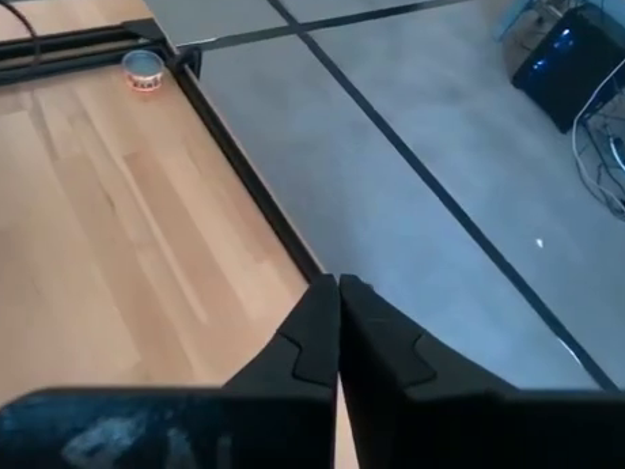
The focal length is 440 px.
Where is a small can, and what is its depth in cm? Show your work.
Pixel: (143, 65)
Opposite edges: (124, 71), (162, 71)
Apparent size = 162 - 124 = 38 px
True size ≈ 6.1 cm
Distance from the camera = focal length · true size / apparent size = 440 · 6.1 / 38 = 70.6 cm
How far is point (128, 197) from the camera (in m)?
0.628
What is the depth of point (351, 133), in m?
2.070
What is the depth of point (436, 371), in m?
0.061
